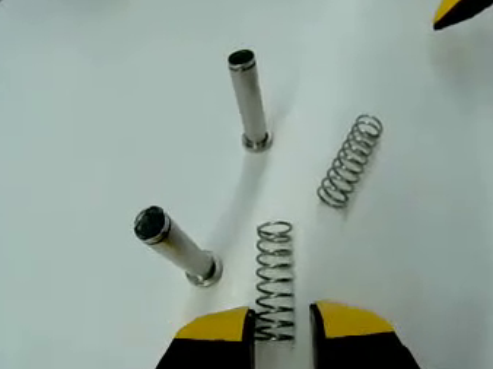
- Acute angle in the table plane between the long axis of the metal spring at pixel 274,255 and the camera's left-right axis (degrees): 86
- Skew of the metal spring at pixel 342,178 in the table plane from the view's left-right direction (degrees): 56
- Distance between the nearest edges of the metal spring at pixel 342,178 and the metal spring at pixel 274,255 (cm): 2.1
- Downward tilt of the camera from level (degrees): 60
